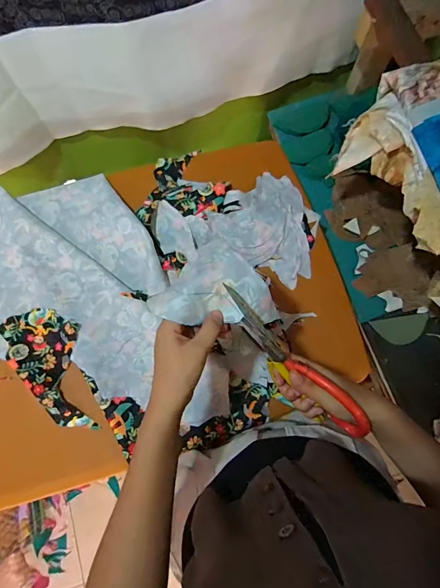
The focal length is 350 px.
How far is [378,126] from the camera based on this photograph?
1.621 ft

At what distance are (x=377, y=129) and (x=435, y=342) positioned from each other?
398 millimetres

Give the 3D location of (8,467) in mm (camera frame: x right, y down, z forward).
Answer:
(-369, 302, 615)

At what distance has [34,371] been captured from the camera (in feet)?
1.77

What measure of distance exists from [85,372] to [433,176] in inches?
21.88

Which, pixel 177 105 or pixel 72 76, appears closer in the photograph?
pixel 72 76

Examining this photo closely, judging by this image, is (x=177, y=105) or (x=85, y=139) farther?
(x=85, y=139)

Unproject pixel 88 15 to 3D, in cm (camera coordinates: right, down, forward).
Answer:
(-19.6, -41.5, 52.4)

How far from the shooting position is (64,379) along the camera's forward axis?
54.4 centimetres

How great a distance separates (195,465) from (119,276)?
0.33 metres

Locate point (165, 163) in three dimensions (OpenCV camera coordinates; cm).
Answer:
(-10.0, -24.0, 65.1)

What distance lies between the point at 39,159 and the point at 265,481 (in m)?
0.83

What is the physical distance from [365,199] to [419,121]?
0.27 metres

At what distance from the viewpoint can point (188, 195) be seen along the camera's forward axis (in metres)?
0.61

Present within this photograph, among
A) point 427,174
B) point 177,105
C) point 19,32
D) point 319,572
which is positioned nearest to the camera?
point 319,572

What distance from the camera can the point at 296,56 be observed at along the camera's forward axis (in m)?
0.71

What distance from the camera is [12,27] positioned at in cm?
51.8

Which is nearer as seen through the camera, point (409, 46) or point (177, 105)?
point (409, 46)

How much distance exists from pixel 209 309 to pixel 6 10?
523mm

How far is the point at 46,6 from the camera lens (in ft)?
1.66

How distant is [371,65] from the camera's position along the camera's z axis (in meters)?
0.74

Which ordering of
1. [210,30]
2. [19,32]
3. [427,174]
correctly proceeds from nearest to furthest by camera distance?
1. [427,174]
2. [19,32]
3. [210,30]

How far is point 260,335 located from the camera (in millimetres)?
372
